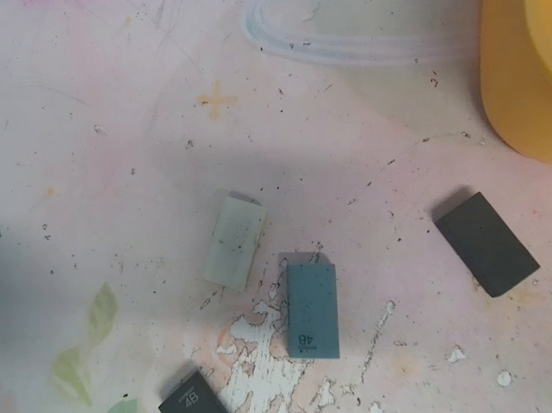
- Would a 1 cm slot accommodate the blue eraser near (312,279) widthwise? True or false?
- False.
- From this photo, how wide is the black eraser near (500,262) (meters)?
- It measures about 0.027 m.
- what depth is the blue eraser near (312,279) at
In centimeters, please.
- I'd estimate 19.7 cm.
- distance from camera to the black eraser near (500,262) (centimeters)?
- Approximately 18.9 cm.
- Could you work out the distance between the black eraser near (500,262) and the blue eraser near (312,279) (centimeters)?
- Roughly 9.2 cm.
